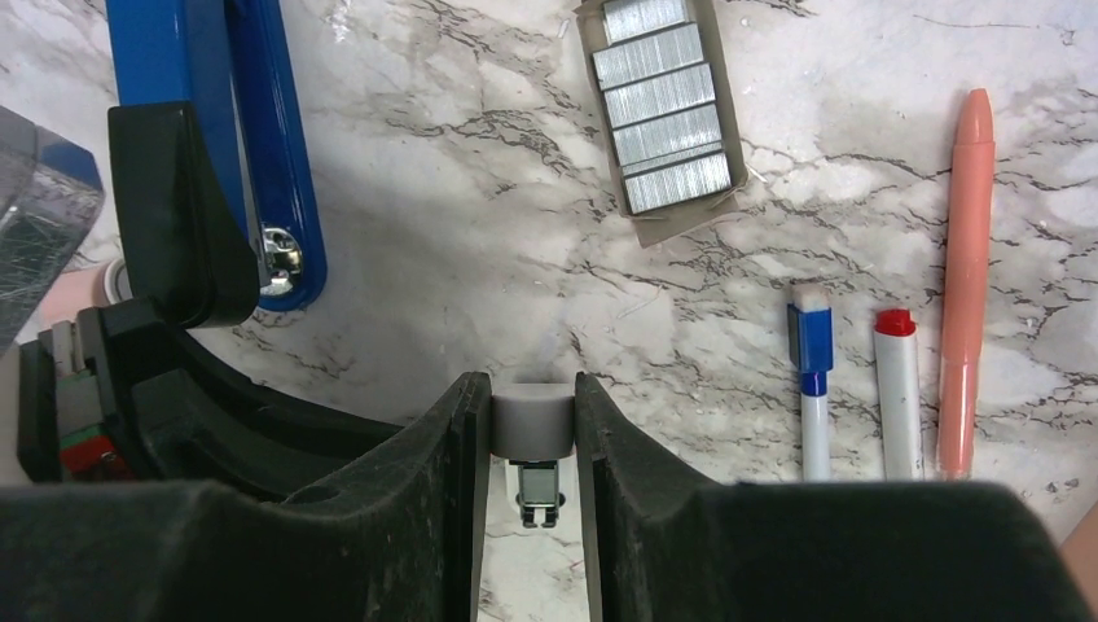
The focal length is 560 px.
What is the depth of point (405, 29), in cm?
19.1
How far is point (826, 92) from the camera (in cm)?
18.5
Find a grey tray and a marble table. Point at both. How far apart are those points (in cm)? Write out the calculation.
Grey tray: pixel (737, 156), depth ≈ 18.2 cm
Marble table: pixel (439, 222), depth ≈ 20.8 cm
Offset in the image plane ≈ 10.3 cm
Depth offset = 20.8 − 18.2 = 2.6 cm
Distance = √(offset in the image plane² + depth offset²) = √(10.3² + 2.6²) = 10.6 cm
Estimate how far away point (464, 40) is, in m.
0.190
